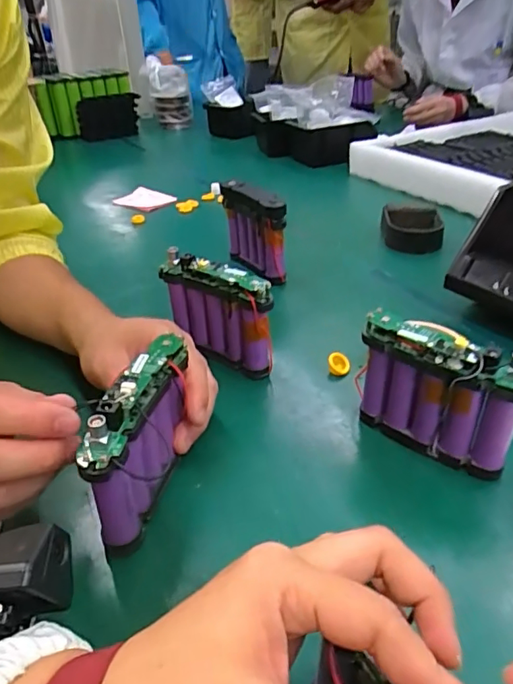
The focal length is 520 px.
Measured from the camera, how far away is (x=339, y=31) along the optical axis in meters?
1.787

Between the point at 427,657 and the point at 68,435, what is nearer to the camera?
the point at 427,657

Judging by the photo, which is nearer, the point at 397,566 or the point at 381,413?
the point at 397,566

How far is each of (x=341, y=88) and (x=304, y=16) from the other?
63.2 centimetres

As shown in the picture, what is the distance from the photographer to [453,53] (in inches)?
54.00

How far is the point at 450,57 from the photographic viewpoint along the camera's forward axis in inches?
55.22

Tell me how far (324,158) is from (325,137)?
0.050 m

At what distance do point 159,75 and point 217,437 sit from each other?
4.156 feet

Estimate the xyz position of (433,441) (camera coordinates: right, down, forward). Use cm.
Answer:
(12.6, 7.1, 36.9)

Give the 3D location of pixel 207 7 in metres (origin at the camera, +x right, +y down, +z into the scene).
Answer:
(-0.167, -1.139, 1.762)

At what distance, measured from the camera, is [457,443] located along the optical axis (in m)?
0.358

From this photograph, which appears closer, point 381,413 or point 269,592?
point 269,592

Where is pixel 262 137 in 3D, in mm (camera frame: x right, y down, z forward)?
(12, -446, 1128)

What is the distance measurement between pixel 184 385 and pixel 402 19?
158.4 cm

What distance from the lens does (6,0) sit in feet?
1.638

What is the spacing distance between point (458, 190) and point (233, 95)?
2.316 feet

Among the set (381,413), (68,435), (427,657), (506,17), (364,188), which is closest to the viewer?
(427,657)

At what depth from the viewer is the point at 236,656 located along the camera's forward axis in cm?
15.5

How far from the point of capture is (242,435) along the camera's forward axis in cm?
41.6

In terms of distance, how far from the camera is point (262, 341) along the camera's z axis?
1.452ft

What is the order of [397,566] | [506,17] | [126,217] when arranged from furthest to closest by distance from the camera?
[506,17] > [126,217] > [397,566]

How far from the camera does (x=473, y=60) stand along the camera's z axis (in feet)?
4.404
